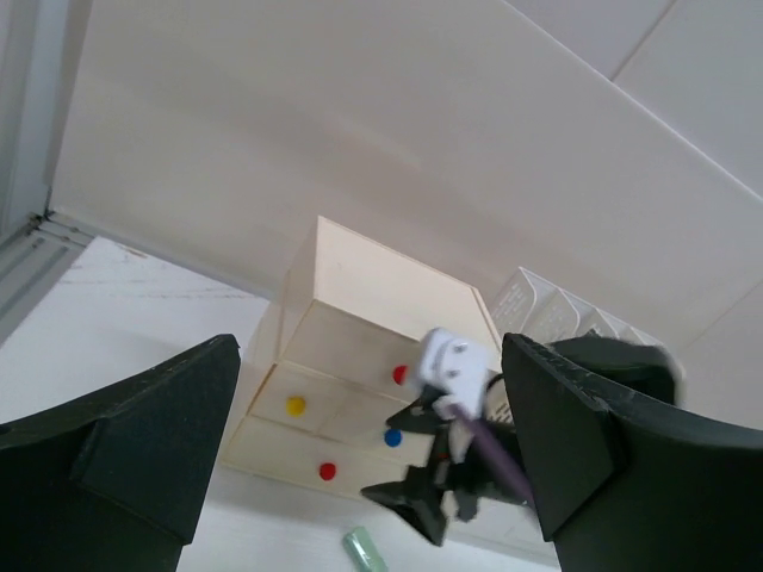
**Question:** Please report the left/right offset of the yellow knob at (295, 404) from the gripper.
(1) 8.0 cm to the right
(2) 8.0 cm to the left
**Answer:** 2

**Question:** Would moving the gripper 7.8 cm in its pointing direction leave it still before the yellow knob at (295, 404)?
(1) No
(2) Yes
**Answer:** 2

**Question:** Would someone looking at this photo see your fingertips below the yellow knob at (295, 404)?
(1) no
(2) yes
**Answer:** 1

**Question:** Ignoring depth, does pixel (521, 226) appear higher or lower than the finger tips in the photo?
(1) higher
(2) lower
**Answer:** 1

